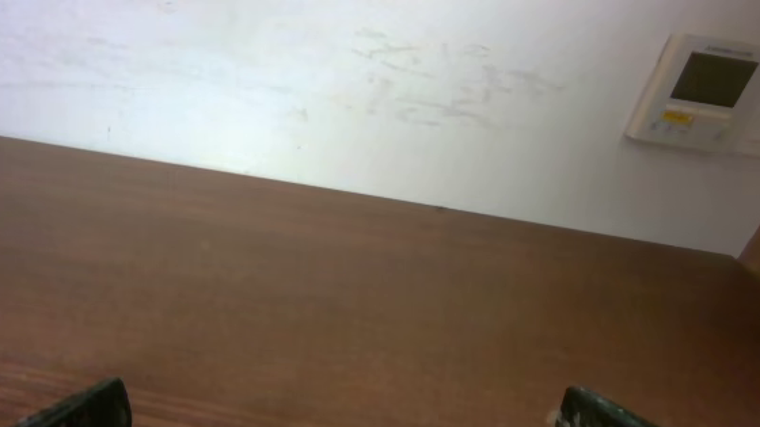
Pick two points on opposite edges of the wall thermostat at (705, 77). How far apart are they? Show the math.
True size ~ 12.9 cm
Edges: (693, 148), (712, 38)
Size in the image = sqrt((712 - 693)**2 + (148 - 38)**2) = 112 px
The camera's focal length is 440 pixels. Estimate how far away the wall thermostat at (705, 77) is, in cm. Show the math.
Distance from the camera = focal length * true size / size in the image = 440 * 12.9 / 112 = 50.7 cm
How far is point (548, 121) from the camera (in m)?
0.566
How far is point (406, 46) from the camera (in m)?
0.533
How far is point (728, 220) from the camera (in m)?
0.619
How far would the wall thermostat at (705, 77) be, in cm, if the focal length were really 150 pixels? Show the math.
Distance from the camera = focal length * true size / size in the image = 150 * 12.9 / 112 = 17.3 cm
